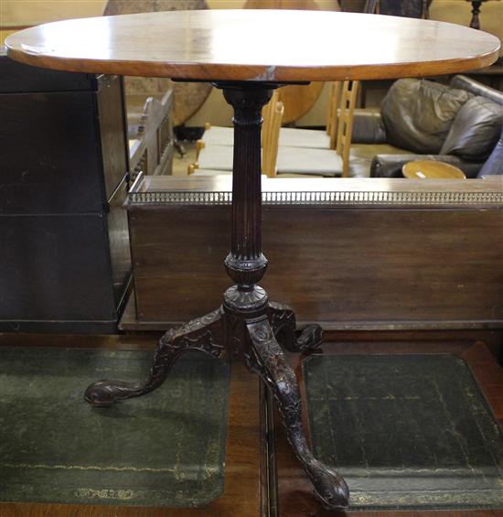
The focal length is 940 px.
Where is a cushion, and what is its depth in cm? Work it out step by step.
Pixel: (421, 113)
Opposite edges: (386, 130), (472, 93)
Apparent size = √((472 − 386)² + (130 − 93)²) = 94 px
True size ≈ 45.0 cm
Depth = focal length × true size ÷ apparent size = 940 × 45.0 ÷ 94 = 450.0 cm
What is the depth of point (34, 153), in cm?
281.9
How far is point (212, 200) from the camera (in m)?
2.865
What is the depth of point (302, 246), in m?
2.912
